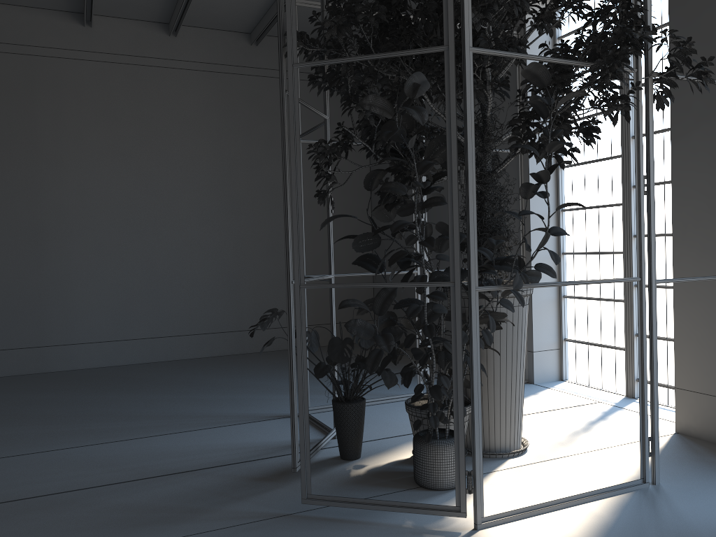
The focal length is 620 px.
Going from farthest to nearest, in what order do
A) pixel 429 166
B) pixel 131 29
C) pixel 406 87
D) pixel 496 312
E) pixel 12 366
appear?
pixel 131 29 → pixel 12 366 → pixel 496 312 → pixel 429 166 → pixel 406 87

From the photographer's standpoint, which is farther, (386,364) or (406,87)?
(386,364)

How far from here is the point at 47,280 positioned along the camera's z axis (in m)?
7.41

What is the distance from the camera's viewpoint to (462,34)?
287 centimetres

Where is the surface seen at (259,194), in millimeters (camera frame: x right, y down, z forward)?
(-1350, -1016, 8458)

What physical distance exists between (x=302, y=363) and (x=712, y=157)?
2.98 m

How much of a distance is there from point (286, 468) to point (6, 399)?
3.67m

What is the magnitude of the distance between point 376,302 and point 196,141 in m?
5.82

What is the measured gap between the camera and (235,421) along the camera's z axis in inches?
196

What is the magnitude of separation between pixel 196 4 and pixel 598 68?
570 cm

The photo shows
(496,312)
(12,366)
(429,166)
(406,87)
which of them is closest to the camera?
(406,87)

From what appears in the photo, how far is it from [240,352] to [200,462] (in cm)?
442

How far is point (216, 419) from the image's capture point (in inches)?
198

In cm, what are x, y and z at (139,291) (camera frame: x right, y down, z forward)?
(-276, 30, 783)

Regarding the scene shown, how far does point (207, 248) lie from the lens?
26.8ft

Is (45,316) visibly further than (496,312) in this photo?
Yes

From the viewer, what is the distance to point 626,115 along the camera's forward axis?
3163mm

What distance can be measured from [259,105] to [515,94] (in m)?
3.77

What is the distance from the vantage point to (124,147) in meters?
7.74

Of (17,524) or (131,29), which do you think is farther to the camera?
(131,29)

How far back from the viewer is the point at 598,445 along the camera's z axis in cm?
411

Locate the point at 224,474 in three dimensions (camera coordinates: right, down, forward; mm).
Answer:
(-809, 1251, 3767)

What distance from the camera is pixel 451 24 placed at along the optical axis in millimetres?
2856
